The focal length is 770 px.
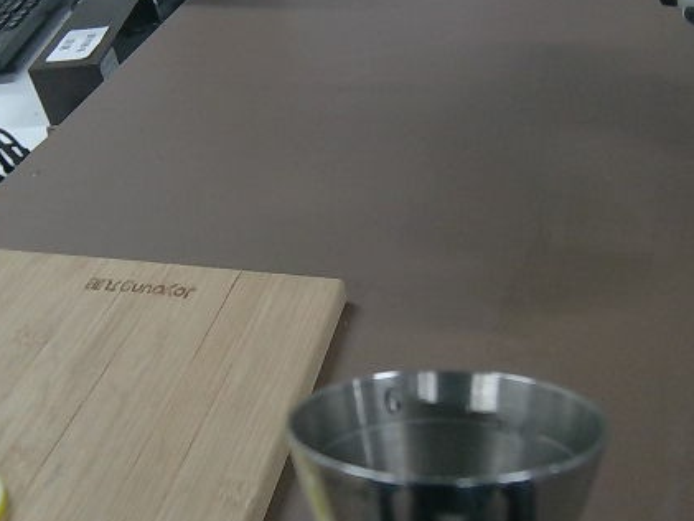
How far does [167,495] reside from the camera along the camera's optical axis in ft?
1.132

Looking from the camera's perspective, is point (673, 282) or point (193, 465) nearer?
point (193, 465)

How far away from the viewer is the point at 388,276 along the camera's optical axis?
0.465m

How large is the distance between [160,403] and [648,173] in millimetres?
346

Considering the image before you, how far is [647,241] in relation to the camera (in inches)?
18.01

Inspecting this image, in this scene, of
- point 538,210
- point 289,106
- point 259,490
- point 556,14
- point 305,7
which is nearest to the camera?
point 259,490

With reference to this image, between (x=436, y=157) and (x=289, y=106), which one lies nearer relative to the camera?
(x=436, y=157)

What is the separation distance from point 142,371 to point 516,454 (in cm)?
30.8

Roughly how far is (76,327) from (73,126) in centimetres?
28.0

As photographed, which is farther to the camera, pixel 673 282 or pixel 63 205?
pixel 63 205

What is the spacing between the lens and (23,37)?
1065mm

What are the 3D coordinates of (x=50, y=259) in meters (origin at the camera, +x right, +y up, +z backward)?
(-0.187, 0.000, -0.493)

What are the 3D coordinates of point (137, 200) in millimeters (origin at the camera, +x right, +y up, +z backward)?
(-151, 43, -563)

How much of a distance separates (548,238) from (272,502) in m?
0.235

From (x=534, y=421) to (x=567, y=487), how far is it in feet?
0.084

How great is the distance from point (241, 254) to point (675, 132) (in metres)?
0.319

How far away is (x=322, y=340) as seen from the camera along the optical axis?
413mm

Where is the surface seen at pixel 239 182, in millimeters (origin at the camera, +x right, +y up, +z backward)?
(-78, 57, -566)

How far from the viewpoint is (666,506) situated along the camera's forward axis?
32.5 centimetres

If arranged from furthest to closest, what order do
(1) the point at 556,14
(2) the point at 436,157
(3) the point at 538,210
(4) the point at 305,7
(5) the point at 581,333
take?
(4) the point at 305,7 > (1) the point at 556,14 > (2) the point at 436,157 > (3) the point at 538,210 > (5) the point at 581,333

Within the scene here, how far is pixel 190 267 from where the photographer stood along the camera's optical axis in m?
0.468

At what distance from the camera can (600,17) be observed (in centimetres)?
70.0

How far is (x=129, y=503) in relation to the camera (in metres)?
0.345
